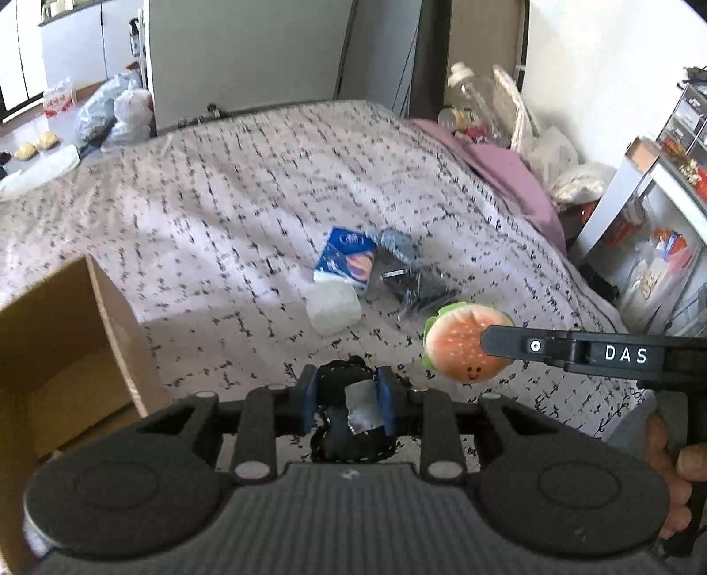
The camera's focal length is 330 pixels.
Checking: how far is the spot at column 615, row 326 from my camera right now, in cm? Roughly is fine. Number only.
35
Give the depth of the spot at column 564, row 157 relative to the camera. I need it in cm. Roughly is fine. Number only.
57
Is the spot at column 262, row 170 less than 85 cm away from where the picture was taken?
yes
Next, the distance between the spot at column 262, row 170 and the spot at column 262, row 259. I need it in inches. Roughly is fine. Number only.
7
